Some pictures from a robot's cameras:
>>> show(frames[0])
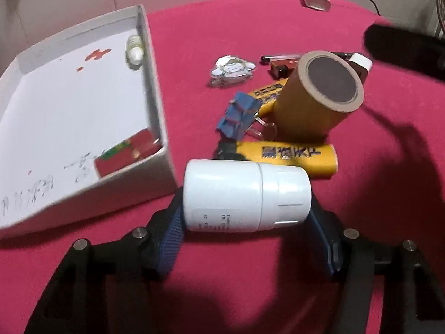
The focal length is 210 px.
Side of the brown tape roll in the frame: right.
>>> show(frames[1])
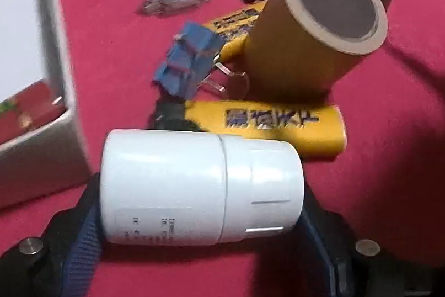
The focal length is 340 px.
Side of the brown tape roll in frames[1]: right.
